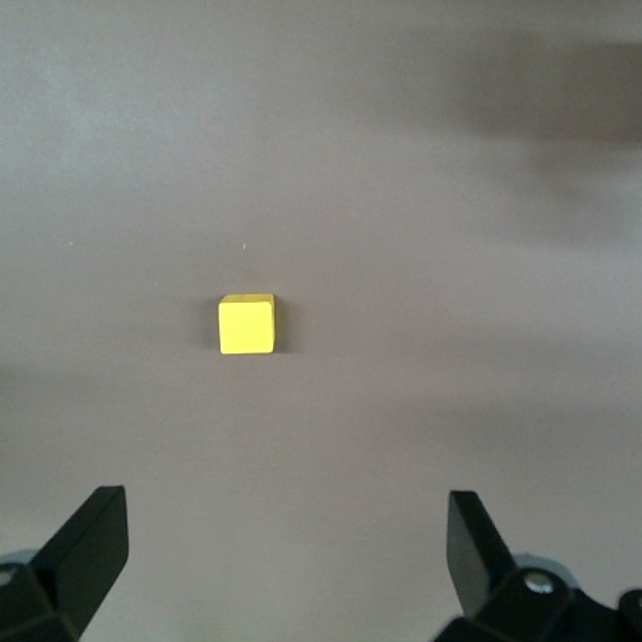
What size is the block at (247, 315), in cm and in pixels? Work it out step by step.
Physical size: about 5.6 cm
Endpoints: (247, 294), (247, 354)
Size in pixels = 354 - 294 = 60 px
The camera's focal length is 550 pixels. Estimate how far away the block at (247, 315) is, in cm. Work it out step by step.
Depth = focal length * physical size / size in pixels = 550 * 5.6 / 60 = 51.3 cm
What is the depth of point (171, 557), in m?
0.62
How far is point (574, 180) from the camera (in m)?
0.54
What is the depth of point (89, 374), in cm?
57.4
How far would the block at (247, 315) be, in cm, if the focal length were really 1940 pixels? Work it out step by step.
Depth = focal length * physical size / size in pixels = 1940 * 5.6 / 60 = 181.1 cm
